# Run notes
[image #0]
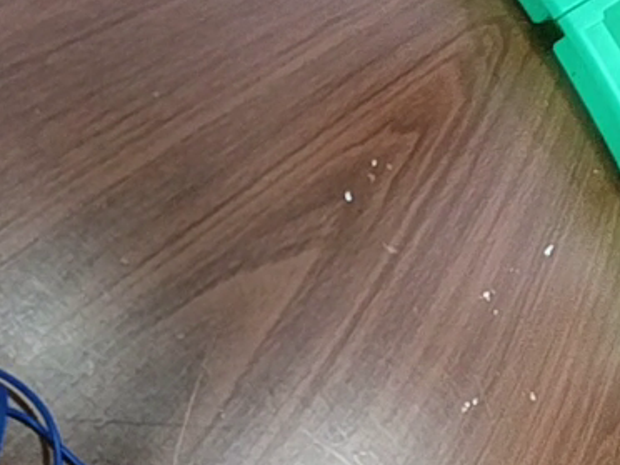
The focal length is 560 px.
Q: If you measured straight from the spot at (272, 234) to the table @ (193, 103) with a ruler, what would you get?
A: In the real scene, the spot at (272, 234) and the table @ (193, 103) are separated by 5.0 centimetres, point to point.
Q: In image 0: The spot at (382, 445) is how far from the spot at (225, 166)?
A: The vector from the spot at (225, 166) to the spot at (382, 445) has a length of 10.4 centimetres.
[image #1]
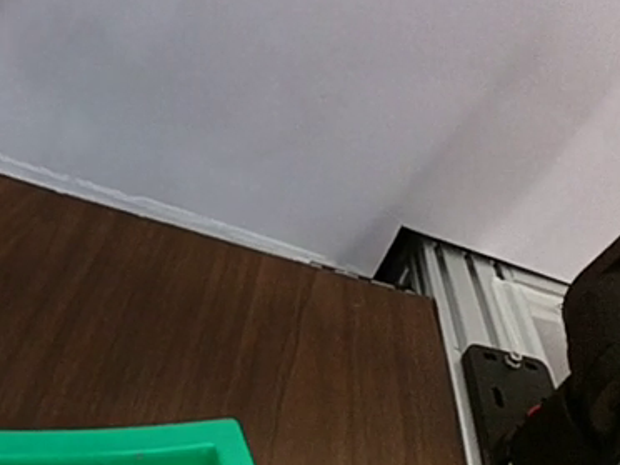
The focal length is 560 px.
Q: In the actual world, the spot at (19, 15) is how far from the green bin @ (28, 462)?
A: The distance separating the spot at (19, 15) and the green bin @ (28, 462) is roughly 32.7 centimetres.
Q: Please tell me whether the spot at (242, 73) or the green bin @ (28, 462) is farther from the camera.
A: Given the spot at (242, 73) and the green bin @ (28, 462), the farther one from the lens is the spot at (242, 73).
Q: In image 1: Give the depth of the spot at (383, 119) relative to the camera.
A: The camera depth at the spot at (383, 119) is 39.4 centimetres.
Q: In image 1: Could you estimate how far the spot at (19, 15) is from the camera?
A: The range from the camera to the spot at (19, 15) is 34.0 centimetres.
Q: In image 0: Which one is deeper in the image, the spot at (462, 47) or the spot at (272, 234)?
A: In terms of distance to the camera, between the spot at (272, 234) and the spot at (462, 47) the larger belongs to the spot at (462, 47).
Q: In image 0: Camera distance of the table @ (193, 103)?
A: Measured from the camera, the table @ (193, 103) is 17.9 centimetres away.
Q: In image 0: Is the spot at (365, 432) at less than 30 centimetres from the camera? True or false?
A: true
